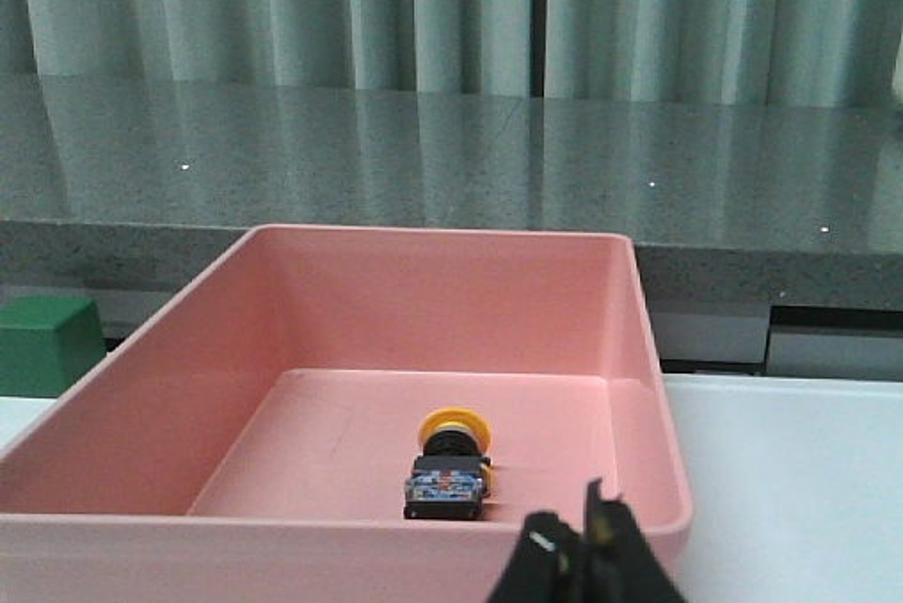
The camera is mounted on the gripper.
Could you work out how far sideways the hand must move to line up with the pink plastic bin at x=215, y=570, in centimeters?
Around 11.5 centimeters left.

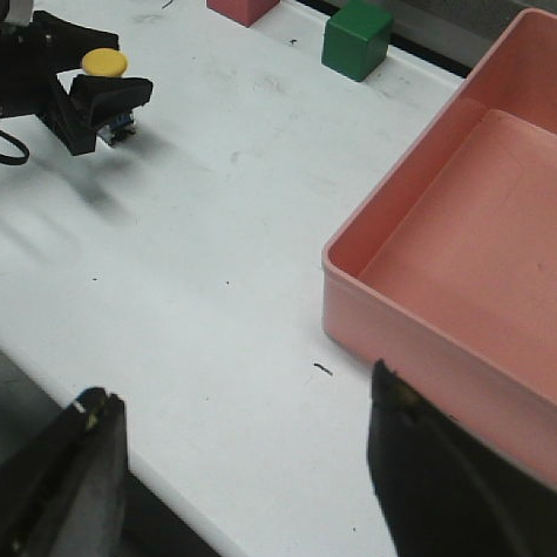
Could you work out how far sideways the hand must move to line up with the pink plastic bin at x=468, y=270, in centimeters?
Around 18.1 centimeters right.

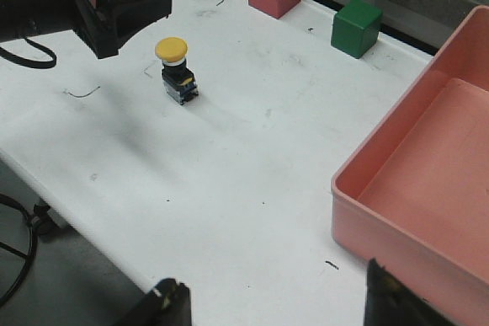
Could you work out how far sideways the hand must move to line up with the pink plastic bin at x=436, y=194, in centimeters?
Around 18.1 centimeters right.

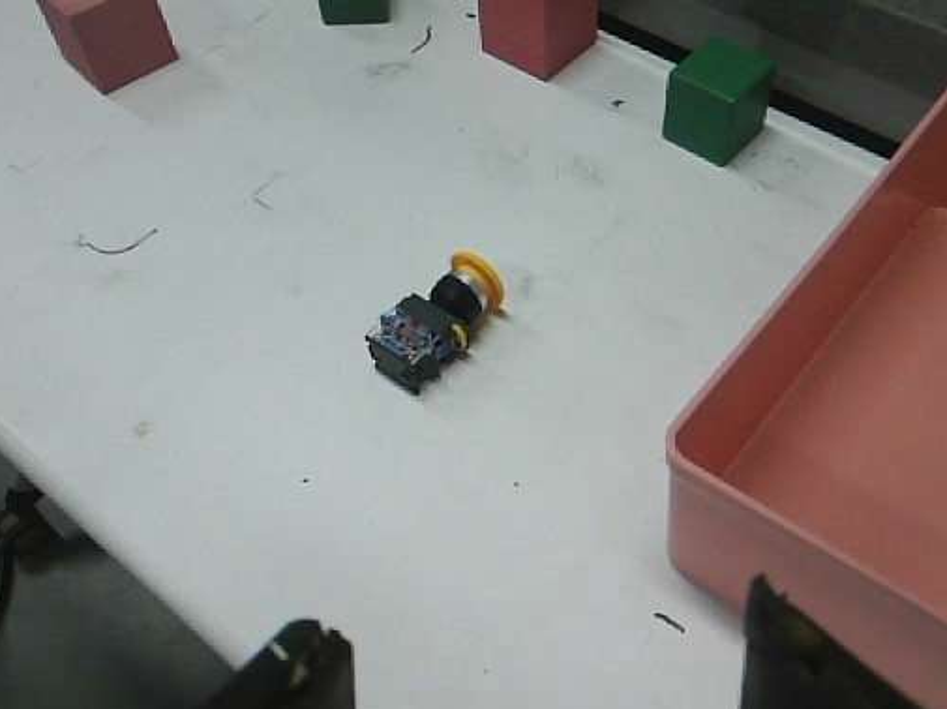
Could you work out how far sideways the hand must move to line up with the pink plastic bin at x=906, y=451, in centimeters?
Around 18.6 centimeters right.

